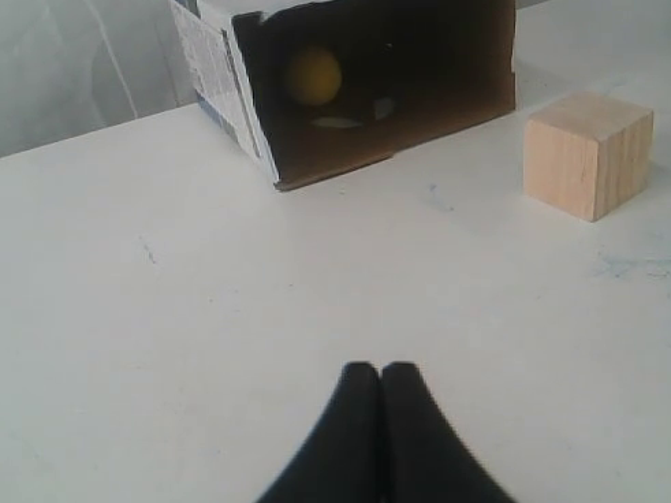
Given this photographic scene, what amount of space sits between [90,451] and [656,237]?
34.6 centimetres

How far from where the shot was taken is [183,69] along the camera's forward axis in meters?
0.771

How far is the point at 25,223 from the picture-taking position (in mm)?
547

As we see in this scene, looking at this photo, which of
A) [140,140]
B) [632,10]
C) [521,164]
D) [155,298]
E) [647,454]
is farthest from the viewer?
[632,10]

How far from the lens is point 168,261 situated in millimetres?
469

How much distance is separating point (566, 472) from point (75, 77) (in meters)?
0.651

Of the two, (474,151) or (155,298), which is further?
(474,151)

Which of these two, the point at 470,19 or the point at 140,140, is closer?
the point at 470,19

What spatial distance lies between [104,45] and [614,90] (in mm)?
524

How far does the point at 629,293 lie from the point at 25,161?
54.9cm

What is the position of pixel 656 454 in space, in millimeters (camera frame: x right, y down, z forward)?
(138, 87, 288)

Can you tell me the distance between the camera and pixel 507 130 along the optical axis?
22.57 inches

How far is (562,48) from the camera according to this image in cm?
72.2

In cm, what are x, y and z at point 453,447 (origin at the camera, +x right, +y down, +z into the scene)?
(1.5, 2.5, 8.7)

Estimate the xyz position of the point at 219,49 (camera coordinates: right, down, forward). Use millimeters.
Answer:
(-88, -153, 514)

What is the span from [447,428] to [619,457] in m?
0.236

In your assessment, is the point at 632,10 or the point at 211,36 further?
the point at 632,10

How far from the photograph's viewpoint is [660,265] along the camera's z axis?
39.3 cm

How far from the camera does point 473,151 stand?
55.0 cm

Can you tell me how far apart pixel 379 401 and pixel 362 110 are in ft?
1.505

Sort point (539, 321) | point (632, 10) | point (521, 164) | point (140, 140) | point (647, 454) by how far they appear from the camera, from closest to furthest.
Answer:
point (647, 454)
point (539, 321)
point (521, 164)
point (140, 140)
point (632, 10)

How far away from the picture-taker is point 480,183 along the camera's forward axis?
503 mm

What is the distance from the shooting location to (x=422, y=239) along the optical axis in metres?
0.449
